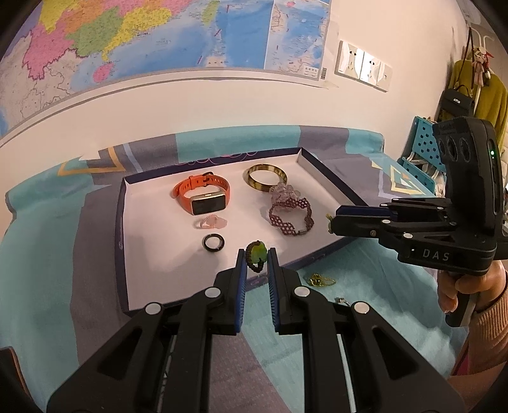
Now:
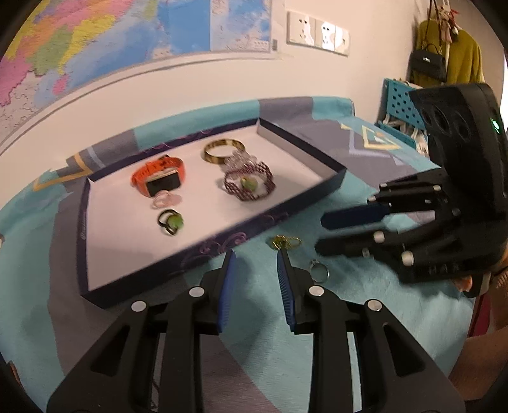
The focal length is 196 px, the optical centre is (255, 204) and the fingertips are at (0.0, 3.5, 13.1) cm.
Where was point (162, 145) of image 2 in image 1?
[207, 160]
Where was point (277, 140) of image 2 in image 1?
[315, 173]
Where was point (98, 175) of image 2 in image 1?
[136, 178]
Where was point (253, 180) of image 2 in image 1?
[295, 215]
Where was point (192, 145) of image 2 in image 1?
[237, 165]
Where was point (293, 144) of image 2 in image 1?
[329, 180]
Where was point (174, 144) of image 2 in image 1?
[219, 161]
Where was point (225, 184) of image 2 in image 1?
[270, 216]
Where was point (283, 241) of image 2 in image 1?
[319, 280]
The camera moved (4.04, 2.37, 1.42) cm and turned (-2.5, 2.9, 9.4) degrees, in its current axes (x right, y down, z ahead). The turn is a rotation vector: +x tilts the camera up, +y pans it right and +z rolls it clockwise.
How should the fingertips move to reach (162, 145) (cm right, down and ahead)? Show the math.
In image 1: (207, 160)
Lens distortion: too large to triangulate
Estimated depth ≈ 24.9 cm
Right of the camera ≈ -13.3 cm
Down from the camera ≈ -8.5 cm
From the fingertips = (right, down, depth) − fingertips = (-13.3, -8.5, 24.9) − (0.0, 3.5, 13.1) = (-13.3, -12.0, 11.8) cm
Between the fingers? no
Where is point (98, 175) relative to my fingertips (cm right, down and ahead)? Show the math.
In image 1: (136, 178)
Lens distortion: too large to triangulate
Estimated depth ≈ 20.6 cm
Right of the camera ≈ -22.0 cm
Down from the camera ≈ -4.1 cm
From the fingertips = (right, down, depth) − fingertips = (-22.0, -4.1, 20.6) − (0.0, 3.5, 13.1) = (-22.0, -7.6, 7.5) cm
Between the fingers? no
